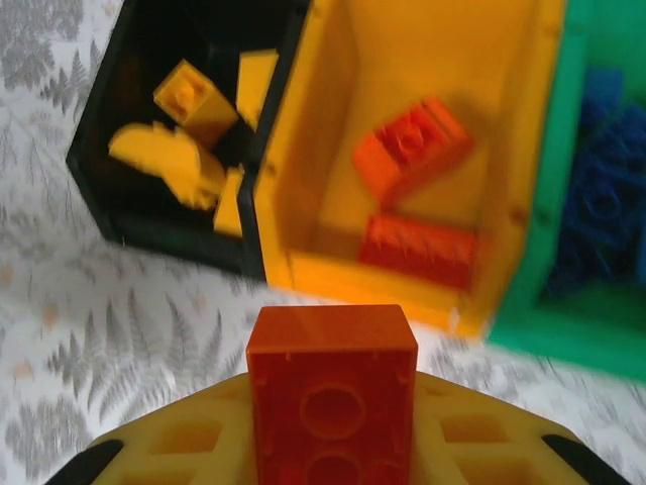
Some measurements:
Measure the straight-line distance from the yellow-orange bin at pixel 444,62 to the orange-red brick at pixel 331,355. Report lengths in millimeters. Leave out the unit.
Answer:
242
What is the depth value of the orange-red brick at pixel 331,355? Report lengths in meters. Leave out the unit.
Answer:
0.065
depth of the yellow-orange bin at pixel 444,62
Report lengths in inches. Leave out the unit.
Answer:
9.9
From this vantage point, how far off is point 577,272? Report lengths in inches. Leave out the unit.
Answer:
8.0
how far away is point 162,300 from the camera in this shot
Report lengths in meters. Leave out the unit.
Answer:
0.280
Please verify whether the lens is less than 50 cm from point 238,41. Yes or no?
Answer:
yes
